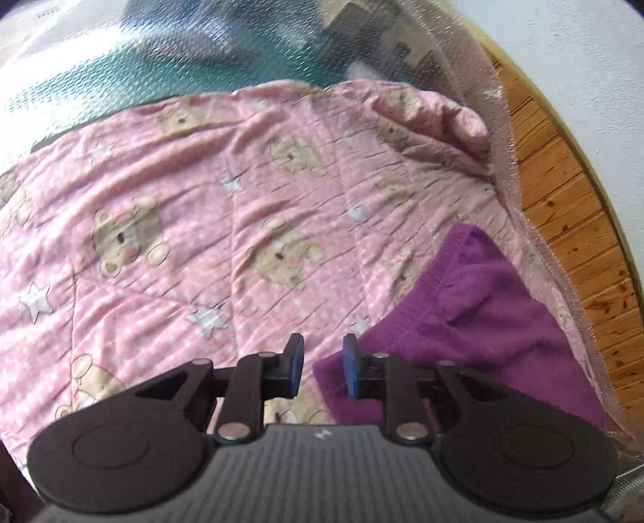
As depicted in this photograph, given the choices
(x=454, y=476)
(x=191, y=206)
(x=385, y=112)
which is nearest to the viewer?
(x=454, y=476)

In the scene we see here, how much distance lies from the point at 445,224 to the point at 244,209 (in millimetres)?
254

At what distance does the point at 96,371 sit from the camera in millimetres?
134

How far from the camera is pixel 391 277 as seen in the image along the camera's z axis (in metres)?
0.273

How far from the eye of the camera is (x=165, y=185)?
201mm

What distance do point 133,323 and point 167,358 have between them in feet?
0.102

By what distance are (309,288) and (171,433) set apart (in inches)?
7.22

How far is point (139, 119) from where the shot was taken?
200 mm

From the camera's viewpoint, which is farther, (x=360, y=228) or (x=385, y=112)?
(x=385, y=112)

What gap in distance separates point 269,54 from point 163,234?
34.3 centimetres

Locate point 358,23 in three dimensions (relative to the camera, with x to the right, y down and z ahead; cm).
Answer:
(6.2, -45.7, 40.0)

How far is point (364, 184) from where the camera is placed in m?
0.316

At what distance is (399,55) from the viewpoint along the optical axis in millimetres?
442

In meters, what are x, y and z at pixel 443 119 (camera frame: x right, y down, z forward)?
(0.188, -0.247, 0.403)

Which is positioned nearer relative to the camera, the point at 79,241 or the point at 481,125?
the point at 79,241

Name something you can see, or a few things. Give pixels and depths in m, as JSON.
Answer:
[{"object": "pink quilt", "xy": [201, 225], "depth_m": 0.209}]

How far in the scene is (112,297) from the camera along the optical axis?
157 millimetres

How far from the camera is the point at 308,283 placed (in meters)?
0.237
